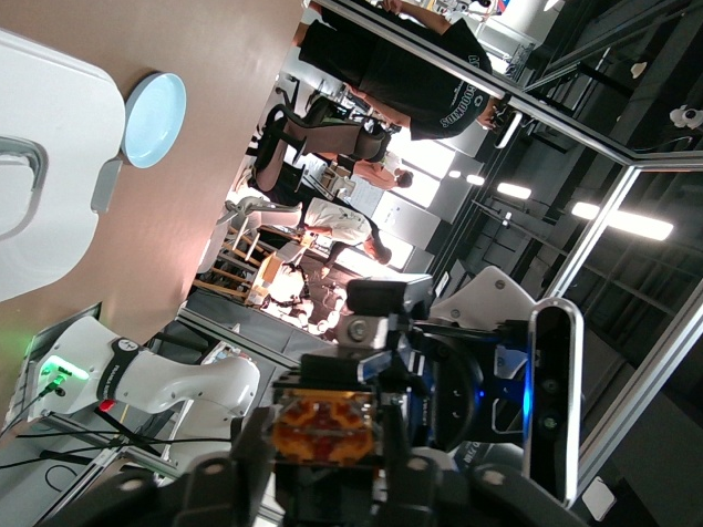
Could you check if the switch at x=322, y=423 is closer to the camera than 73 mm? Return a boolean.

False

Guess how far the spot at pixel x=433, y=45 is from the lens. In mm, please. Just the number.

1226

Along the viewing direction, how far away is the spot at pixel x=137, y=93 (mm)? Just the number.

720

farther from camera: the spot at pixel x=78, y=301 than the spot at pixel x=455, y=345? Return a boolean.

True

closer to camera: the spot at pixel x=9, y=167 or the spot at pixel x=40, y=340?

spot at pixel x=9, y=167

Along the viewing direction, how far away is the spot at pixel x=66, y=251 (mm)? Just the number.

472

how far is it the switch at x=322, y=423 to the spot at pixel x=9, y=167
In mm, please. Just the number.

371

